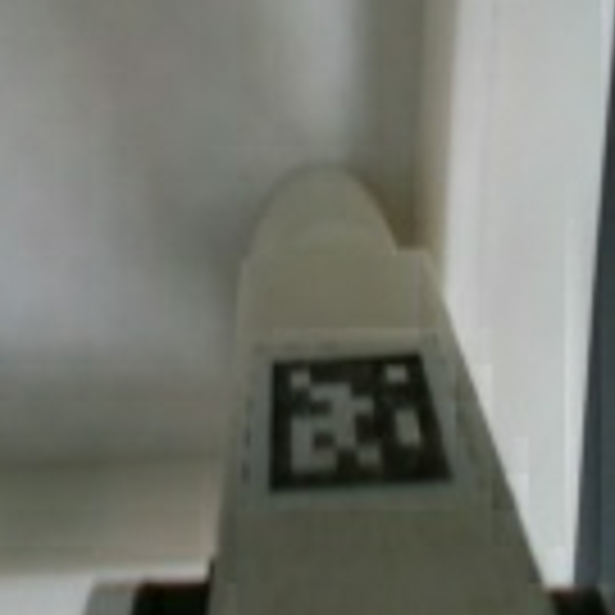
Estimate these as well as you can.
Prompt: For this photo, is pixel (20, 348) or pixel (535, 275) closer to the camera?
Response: pixel (535, 275)

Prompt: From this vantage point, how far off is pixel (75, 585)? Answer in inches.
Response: 5.0 in

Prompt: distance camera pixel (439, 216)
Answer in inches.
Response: 5.0 in

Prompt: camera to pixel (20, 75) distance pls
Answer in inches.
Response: 5.3 in

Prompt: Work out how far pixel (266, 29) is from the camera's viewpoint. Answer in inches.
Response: 5.4 in

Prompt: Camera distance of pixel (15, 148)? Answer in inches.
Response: 5.4 in

